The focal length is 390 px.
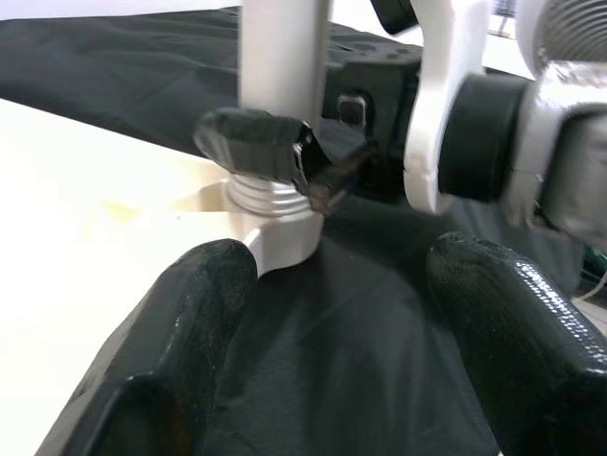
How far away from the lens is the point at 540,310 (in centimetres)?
6.3

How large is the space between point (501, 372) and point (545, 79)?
0.09m

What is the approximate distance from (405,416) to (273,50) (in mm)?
162

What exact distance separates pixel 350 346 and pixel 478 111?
0.396ft

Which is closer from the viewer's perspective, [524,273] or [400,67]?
[524,273]

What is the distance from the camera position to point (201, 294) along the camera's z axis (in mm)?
69

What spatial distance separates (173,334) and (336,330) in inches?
5.71

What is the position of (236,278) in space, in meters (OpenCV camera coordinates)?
(-0.014, 0.011, 0.083)

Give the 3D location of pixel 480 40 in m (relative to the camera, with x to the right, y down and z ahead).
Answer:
(0.056, -0.059, 0.123)

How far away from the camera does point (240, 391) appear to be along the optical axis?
16.7 centimetres

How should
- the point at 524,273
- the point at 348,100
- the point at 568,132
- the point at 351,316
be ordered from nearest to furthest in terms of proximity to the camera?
the point at 524,273
the point at 568,132
the point at 348,100
the point at 351,316

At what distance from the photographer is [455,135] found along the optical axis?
0.12m

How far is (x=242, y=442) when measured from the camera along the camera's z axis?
5.96 inches

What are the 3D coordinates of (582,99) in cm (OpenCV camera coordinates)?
(7.8, -3.6, 10.8)

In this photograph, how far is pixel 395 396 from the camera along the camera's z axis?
174 millimetres

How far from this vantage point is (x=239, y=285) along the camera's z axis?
0.282ft

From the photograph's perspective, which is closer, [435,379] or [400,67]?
[400,67]

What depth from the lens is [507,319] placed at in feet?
0.22

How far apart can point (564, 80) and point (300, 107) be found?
9.6 cm

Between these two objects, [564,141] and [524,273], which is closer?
[524,273]

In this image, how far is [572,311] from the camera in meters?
0.06

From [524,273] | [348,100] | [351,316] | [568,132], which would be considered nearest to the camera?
[524,273]
